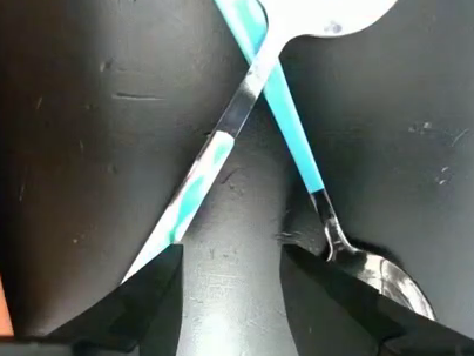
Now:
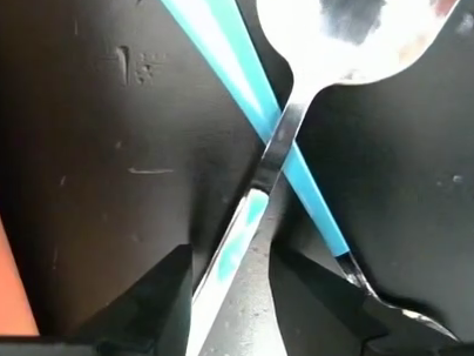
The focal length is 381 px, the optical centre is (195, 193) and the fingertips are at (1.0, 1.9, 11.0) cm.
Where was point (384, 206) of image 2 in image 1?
[360, 148]
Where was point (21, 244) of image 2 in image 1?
out of view
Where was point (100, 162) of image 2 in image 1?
[81, 85]
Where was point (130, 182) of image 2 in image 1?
[111, 109]
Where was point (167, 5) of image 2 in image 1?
out of view
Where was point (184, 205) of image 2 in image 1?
[163, 135]
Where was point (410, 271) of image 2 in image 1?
[377, 216]
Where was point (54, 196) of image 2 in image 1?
[28, 113]
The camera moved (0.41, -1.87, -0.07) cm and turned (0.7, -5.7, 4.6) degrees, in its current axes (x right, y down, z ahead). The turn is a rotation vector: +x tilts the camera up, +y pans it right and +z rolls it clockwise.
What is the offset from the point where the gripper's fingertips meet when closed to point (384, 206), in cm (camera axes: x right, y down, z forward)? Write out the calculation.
Same point in image 1: (360, 148)
Lens distortion: small
Corrected for the turn = (360, 148) rotated by (-0.7, 5.7, -4.6) degrees = (403, 135)
Shift in y = 135 − 206 = -71 px
Pixels from centre = 135 − 193 = -58 px
Depth = (focal length × move down − pixels from centre × move ahead) ÷ shift = (381 × (-1.87) − (-58) × (-0.07)) ÷ (-71) = (-712.47 − 4.06) ÷ (-71) = -716.53 ÷ (-71) = 10.1 cm
Right of the camera = (x − centre x) × depth ÷ focal length = (384 − 195) × 10.1 ÷ 381 = 5.0 cm
Down from the camera = (y − centre y) × depth ÷ focal length = (206 − 193) × 10.1 ÷ 381 = 0.3 cm
From the fingertips = (right, down, depth) − fingertips = (5.0, 0.3, 10.1) − (1.0, 1.9, 11.0) = (4.0, -1.6, -0.9) cm
Would the fingertips close on that exact spot? maybe
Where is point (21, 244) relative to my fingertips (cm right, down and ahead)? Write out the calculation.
Same point in image 1: out of view, so can't triangulate
Depth ≈ 13.2 cm
Right of the camera = (x − centre x) × depth ÷ focal length = (21 − 195) × 13.2 ÷ 381 = -6.0 cm
Down from the camera = (y − centre y) × depth ÷ focal length = (244 − 193) × 13.2 ÷ 381 = 1.8 cm
From the fingertips = (right, down, depth) − fingertips = (-6.0, 1.8, 13.2) − (1.0, 1.9, 11.0) = (-7.0, -0.1, 2.2) cm
Would the fingertips close on that exact spot? no
